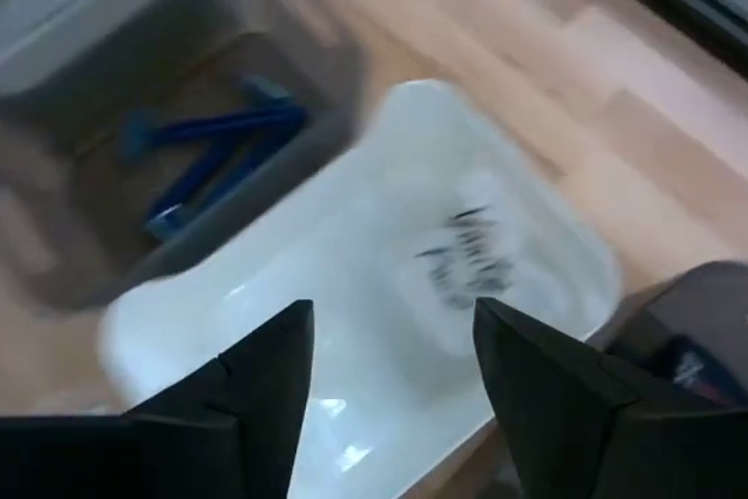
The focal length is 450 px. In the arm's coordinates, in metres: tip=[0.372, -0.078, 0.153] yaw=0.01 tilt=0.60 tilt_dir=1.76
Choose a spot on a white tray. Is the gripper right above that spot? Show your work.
White tray: at (398, 408)
Spot straight below the gripper: (410, 341)
Gap right in the image: about -0.007 m
Gap up in the image: about -0.037 m
Image right, in the arm's axes = (cos(yaw), sin(yaw)) = (cos(0.01), sin(0.01)) = (1.000, 0.010)
Image up, in the arm's axes = (-sin(yaw), cos(yaw)) = (-0.010, 1.000)
Move = gap right * image right + gap up * image up = -0.007 * (1.000, 0.010) + (-0.037) * (-0.010, 1.000) = (-0.007, -0.037) m
New position = tip + move = (0.372, -0.078) + (-0.007, -0.037) = (0.365, -0.115) m
Length of the move = sqrt((-0.007)^2 + (-0.037)^2) = 0.038 m
Lined up (within 0.02 m)? 0.038 >= 0.02, so no
